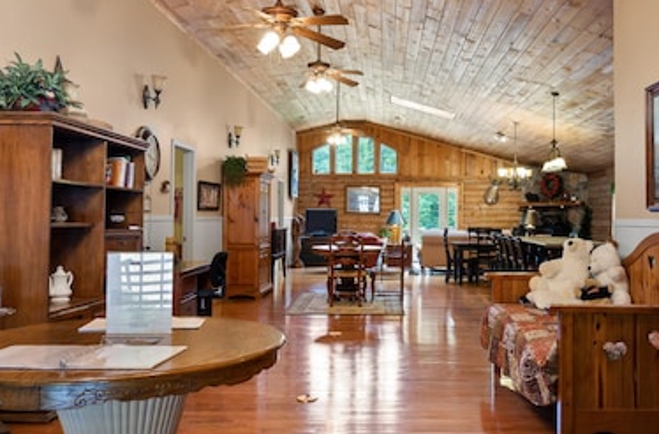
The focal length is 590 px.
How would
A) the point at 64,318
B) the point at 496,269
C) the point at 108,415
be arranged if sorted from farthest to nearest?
1. the point at 496,269
2. the point at 64,318
3. the point at 108,415

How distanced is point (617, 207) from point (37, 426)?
3.87 metres

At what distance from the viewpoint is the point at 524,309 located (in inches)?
149

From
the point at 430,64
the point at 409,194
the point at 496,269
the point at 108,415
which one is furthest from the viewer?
the point at 409,194

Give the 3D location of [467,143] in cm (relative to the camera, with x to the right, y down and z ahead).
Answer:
(312, -164, 1291)

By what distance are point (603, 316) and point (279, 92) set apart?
812cm

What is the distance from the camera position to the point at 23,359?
1.60 metres

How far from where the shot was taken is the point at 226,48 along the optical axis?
24.6 ft

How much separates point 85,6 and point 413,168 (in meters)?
9.99

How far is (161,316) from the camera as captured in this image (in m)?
1.90

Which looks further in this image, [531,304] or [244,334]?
[531,304]

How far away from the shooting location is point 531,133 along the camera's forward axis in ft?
31.6

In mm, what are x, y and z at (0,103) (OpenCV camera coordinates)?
(-1752, -615, 3395)

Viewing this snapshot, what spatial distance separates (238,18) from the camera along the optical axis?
257 inches

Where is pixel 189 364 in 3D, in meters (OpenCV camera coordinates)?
(-0.34, 0.36, 1.49)

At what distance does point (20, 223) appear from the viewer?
3.42 metres

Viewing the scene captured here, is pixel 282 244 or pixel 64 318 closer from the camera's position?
pixel 64 318

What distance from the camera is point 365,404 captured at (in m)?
3.49

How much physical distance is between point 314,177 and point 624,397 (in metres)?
11.8

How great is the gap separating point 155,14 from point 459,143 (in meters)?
8.72

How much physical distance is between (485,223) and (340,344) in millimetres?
9281

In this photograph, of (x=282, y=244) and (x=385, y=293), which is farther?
(x=282, y=244)

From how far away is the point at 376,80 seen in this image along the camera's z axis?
29.9 feet
